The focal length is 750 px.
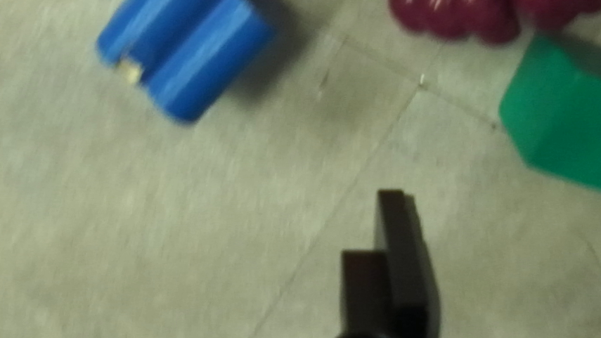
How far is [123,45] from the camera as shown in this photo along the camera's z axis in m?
0.209

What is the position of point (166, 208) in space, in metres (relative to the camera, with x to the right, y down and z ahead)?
(-0.049, 0.014, 0.274)

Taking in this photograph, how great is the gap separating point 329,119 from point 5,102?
109mm

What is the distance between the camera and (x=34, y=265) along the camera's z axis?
286mm

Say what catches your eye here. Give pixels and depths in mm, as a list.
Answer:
- green block (583, 117): 213 mm
- blue block (187, 31): 209 mm

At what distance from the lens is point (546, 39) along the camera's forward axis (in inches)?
9.19

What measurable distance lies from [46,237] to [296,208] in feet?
0.308

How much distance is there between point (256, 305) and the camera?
294 millimetres

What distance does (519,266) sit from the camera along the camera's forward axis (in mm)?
285

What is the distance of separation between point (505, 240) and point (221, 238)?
106 mm

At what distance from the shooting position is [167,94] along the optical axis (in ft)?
0.703

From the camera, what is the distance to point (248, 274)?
0.288 meters

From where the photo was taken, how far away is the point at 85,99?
25.5cm

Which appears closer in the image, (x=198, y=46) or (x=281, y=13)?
(x=198, y=46)

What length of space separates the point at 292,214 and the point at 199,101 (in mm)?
74

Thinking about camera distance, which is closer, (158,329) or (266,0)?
(266,0)

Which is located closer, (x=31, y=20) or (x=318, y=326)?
(x=31, y=20)

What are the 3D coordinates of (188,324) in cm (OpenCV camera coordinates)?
(-4.5, 6.2, 29.8)
